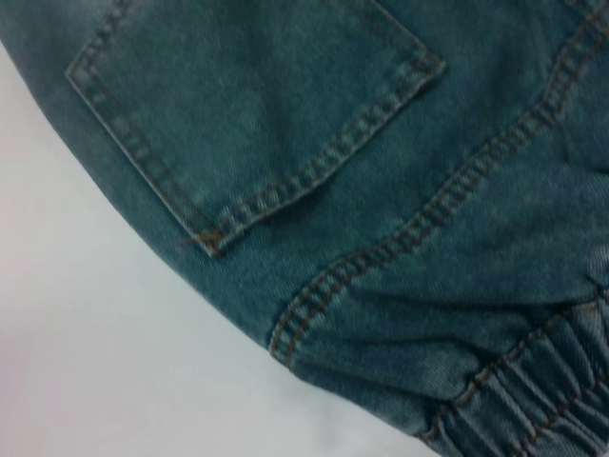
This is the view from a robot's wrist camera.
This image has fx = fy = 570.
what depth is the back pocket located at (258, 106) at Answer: 9.1 inches
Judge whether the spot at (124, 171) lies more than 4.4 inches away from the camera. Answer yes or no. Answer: Yes
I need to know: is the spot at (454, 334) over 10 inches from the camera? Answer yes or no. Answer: No
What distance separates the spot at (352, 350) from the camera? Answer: 8.0 inches
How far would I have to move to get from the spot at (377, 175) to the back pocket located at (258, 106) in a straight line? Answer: 2.2 inches
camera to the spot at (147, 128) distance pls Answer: 9.4 inches
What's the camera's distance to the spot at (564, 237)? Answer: 7.9 inches
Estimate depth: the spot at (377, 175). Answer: 8.7 inches
